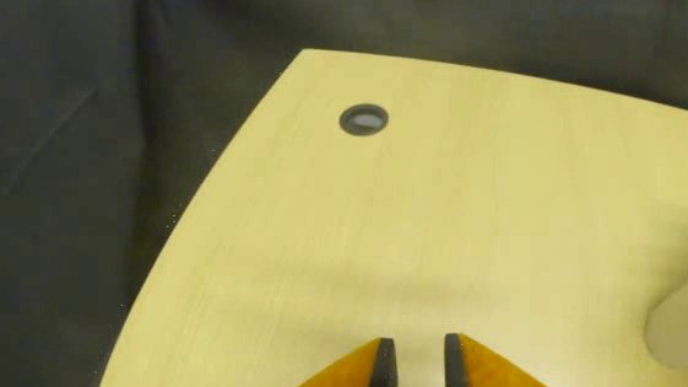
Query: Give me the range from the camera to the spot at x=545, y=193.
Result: 38.8 centimetres, roughly.
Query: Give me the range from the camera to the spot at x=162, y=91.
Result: 84.6 centimetres, roughly.
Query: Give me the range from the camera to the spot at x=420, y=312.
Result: 32.4 centimetres, roughly.
